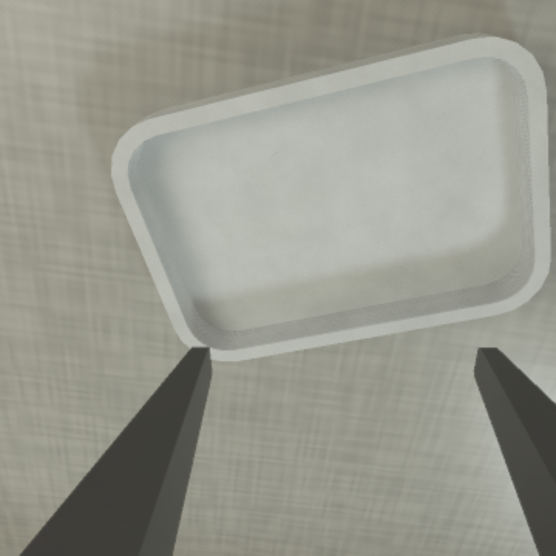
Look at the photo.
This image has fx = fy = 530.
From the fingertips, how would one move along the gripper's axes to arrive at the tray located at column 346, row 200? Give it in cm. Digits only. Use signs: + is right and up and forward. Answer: [0.9, 0.2, 13.5]
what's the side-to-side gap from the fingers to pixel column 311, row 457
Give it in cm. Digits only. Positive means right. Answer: -0.9
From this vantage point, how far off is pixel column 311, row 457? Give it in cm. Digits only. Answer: 37.8
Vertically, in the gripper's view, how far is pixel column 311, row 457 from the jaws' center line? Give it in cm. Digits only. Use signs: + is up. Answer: -19.3
